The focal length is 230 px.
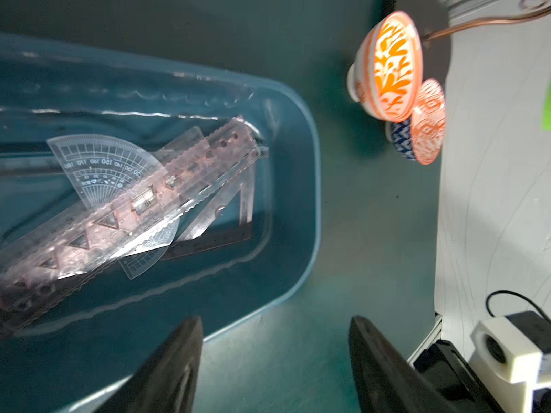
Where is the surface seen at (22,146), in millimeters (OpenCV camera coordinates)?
(-147, -33, 134)

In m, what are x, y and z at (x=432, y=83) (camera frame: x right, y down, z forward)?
(0.223, -0.165, 0.324)

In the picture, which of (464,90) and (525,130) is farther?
(464,90)

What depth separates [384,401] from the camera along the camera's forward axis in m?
0.069

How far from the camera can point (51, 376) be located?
0.425 ft

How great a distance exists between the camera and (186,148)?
7.17 inches

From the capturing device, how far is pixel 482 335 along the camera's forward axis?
18.8 centimetres

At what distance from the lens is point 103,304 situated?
171 mm

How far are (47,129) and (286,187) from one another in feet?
0.572

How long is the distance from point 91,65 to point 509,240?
725mm

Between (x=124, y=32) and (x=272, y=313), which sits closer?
(x=124, y=32)

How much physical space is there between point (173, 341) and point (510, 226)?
2.221ft

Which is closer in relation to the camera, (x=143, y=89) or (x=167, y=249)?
(x=143, y=89)

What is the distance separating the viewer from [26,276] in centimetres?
14.1

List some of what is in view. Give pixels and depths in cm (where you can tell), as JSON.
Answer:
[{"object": "long pinkish stencil strip", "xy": [128, 210], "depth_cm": 16.5}, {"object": "smoky triangle", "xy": [213, 235], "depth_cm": 21.6}, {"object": "clear protractor", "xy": [103, 167]}]

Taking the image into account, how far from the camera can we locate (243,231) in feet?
0.767

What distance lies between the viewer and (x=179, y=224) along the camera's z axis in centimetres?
19.6

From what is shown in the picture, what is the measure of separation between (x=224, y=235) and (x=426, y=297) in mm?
579
